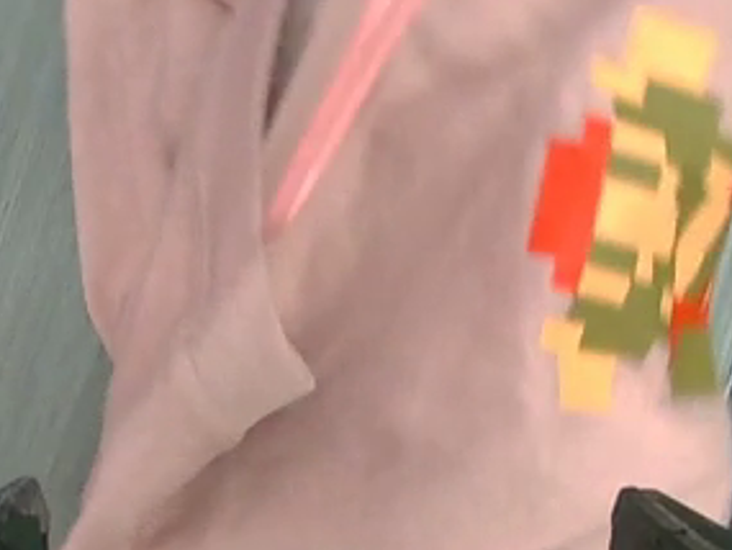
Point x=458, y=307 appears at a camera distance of 24 centimeters.
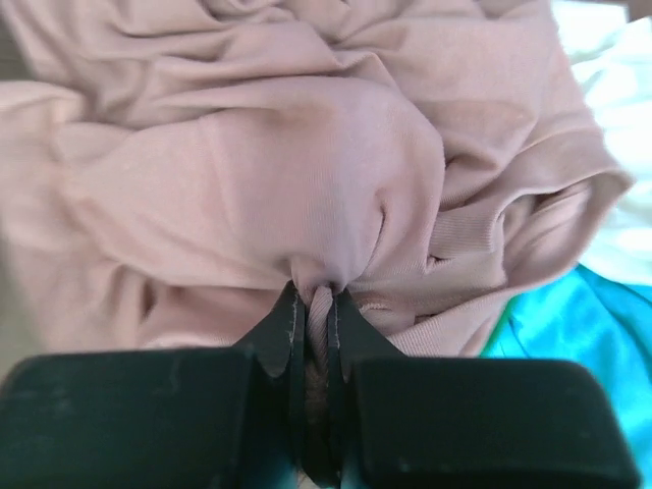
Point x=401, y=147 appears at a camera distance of 15 centimeters.
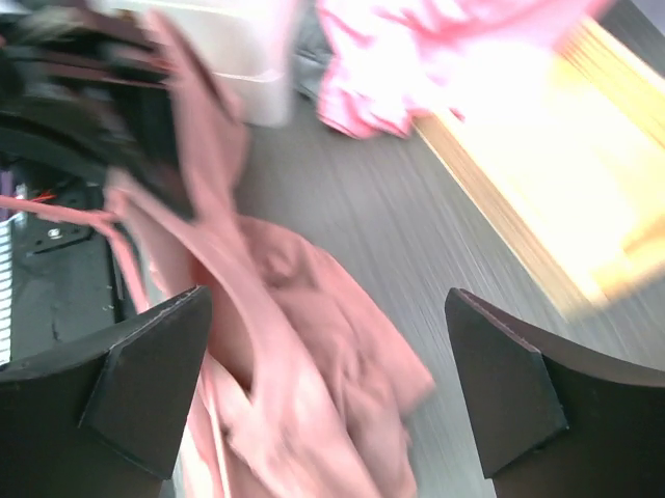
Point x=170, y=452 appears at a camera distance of 11 centimeters.
